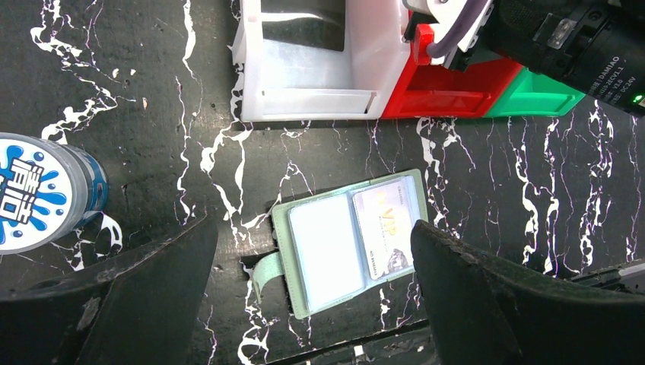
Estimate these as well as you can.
1. How far should I advance the hand so its fingertips are level with the blue-and-white tin @ <52, 176>?
(1) 0.8 inches
(2) 1.4 inches
2
2. How far left or right should I steer the arm to line up with the blue-and-white tin @ <52, 176>?
(1) left 5.5 inches
(2) right 5.5 inches
1
